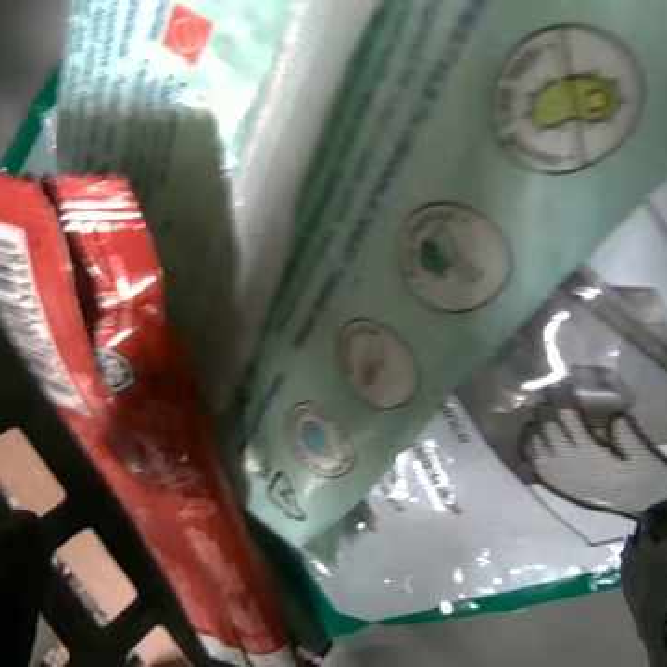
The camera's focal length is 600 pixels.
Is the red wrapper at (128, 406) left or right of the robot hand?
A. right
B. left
B
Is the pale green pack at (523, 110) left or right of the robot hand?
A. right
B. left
A
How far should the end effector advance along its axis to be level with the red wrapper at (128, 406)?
0.006 m
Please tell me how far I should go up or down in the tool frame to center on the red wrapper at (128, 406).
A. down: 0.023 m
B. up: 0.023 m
B
